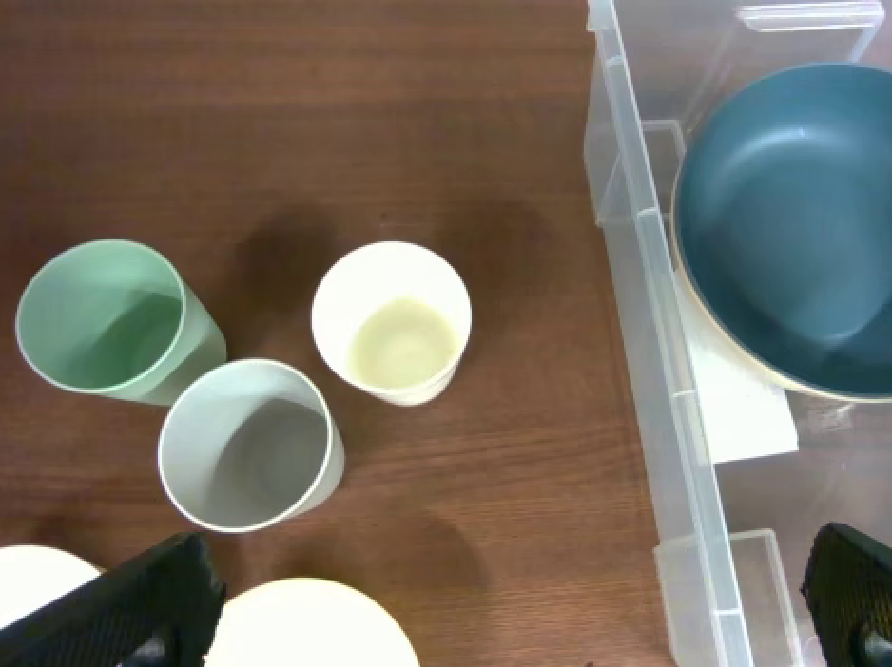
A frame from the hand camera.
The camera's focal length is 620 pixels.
> If a scanner read the photo column by column starting from the right, which would it reach first: the pale green cup at (122, 341) or the small cream round cup at (388, 272)?
The small cream round cup
> Is it true or false that the pale green cup at (122, 341) lies on the side of the small cream round cup at (388, 272) opposite the left?
False
